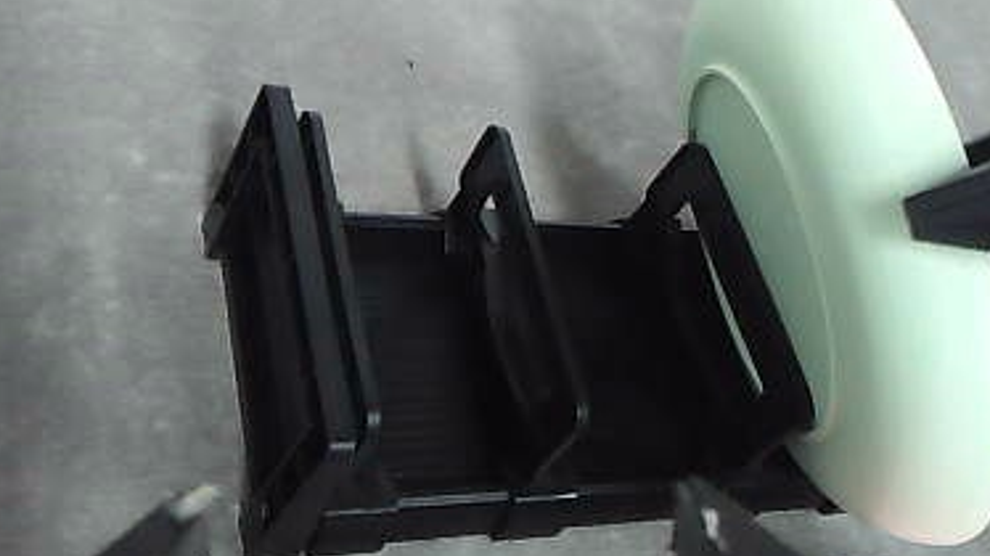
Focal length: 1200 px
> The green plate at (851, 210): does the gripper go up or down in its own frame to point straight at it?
It's down.
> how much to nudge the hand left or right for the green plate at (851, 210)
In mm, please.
I'd say 101 millimeters to the right.
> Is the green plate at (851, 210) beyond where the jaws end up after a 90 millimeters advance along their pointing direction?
yep
